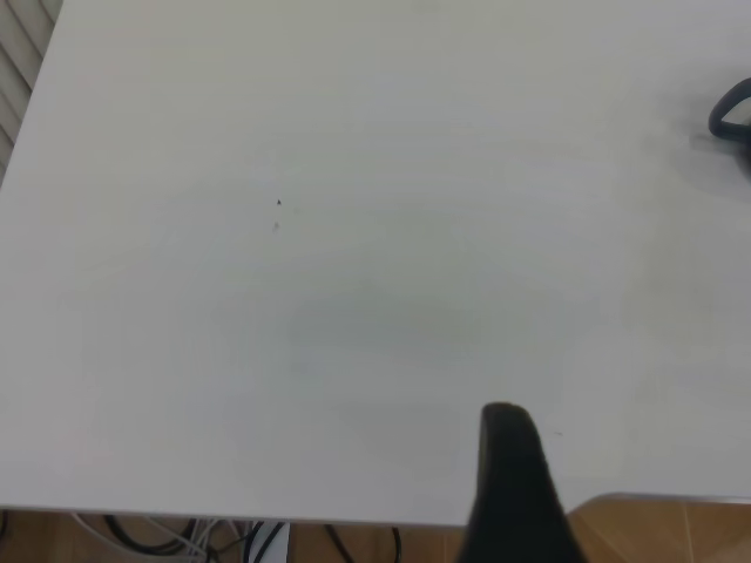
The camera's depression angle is 63 degrees.
